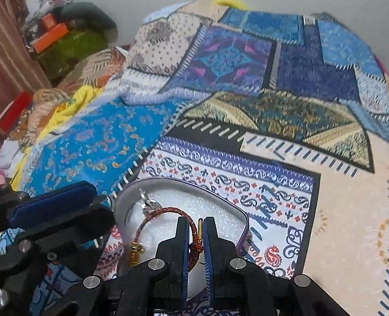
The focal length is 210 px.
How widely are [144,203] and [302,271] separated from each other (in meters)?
0.136

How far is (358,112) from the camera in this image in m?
0.258

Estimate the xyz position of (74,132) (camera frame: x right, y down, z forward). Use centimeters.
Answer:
(-18.3, -4.2, 27.9)

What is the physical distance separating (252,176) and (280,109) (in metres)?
0.114

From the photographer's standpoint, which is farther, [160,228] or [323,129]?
[323,129]

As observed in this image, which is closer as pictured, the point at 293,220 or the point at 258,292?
the point at 258,292

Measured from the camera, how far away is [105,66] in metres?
0.871

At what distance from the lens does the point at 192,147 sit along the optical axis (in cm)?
21.1

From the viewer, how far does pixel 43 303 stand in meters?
0.125

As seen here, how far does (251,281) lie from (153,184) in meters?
0.111

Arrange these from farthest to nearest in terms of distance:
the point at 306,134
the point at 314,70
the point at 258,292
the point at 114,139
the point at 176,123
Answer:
the point at 314,70 > the point at 114,139 > the point at 176,123 > the point at 306,134 > the point at 258,292

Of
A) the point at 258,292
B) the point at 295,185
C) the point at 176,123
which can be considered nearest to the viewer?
the point at 258,292

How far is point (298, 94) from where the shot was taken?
32.9 cm

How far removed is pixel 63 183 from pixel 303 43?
0.616m

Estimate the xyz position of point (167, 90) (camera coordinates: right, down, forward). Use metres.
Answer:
(-0.049, -0.124, 0.366)

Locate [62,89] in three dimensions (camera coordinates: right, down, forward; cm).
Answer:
(-67.8, -36.7, 87.1)

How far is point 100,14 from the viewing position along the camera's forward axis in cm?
115.9

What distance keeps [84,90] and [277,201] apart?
0.630m

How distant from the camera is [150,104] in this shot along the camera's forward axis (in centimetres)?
36.1

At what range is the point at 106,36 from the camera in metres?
1.441

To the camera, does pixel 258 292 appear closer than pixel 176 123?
Yes

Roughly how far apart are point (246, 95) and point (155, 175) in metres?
0.206

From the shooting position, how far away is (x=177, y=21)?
48.4 centimetres
